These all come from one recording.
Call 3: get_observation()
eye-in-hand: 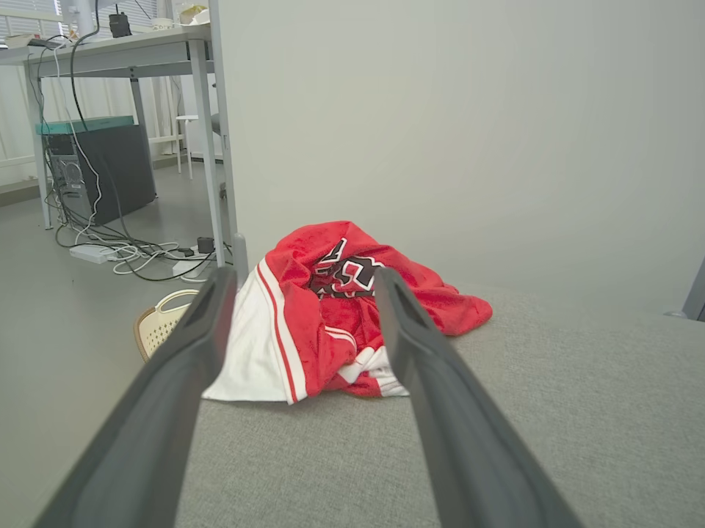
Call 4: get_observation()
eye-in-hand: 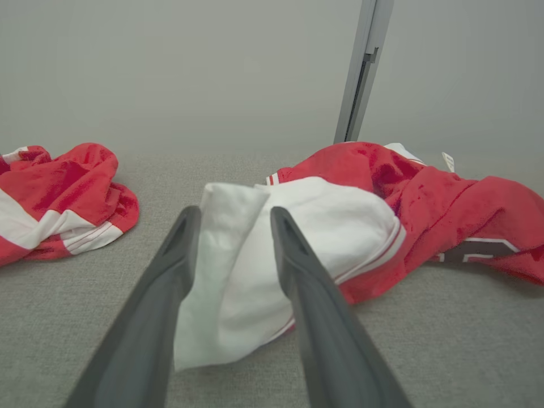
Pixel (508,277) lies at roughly 24.6 centimeters from the camera.
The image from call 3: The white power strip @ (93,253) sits 132.6 centimeters from the camera.
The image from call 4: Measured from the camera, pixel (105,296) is 19.7 centimeters away.
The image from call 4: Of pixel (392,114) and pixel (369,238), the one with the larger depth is pixel (392,114).
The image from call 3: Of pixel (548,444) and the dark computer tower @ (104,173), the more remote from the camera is the dark computer tower @ (104,173).
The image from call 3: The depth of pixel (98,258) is 130.3 centimeters.
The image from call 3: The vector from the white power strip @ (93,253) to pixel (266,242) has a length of 88.7 centimeters.
